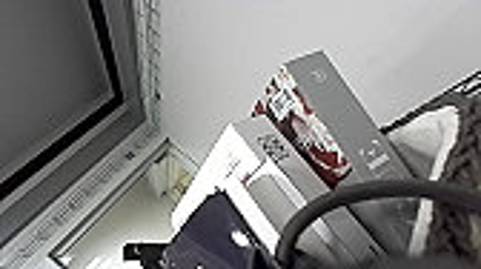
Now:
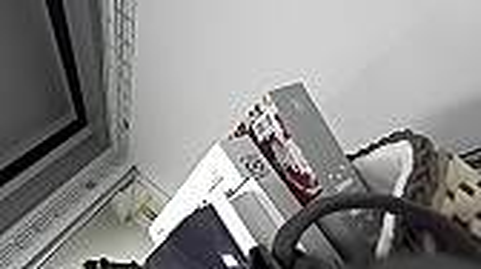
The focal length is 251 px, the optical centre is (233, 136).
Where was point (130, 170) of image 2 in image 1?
[163, 143]
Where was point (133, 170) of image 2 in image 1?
[166, 142]
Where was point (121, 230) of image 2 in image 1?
[158, 203]
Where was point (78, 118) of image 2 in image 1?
[115, 96]
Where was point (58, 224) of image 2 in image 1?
[105, 190]
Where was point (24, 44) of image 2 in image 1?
[67, 26]
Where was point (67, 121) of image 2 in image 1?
[103, 101]
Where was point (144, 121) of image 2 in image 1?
[174, 91]
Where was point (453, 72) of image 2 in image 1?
out of view
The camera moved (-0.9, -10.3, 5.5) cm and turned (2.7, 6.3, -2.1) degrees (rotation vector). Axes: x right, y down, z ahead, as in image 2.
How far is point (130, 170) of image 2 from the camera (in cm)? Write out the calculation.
In image 1: (163, 143)
Lens distortion: small
With the camera's turn undone = (163, 143) rotated by (-2.7, -6.3, 2.1) degrees = (132, 152)
Shift in y = 152 - 170 = -18 px
Pixels from centre = 152 - 136 = 16 px
Depth = (focal length · move down - pixels from centre · move ahead) / shift = (251 · (-10.3) - 16 · 5.5) / (-18) = (-2585.3 - 88) / (-18) = -2673.3 / (-18) = 148.5 cm
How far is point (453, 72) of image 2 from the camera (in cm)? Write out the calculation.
In image 1: out of view, so can't triangulate
Estimated depth ≈ 36.6 cm
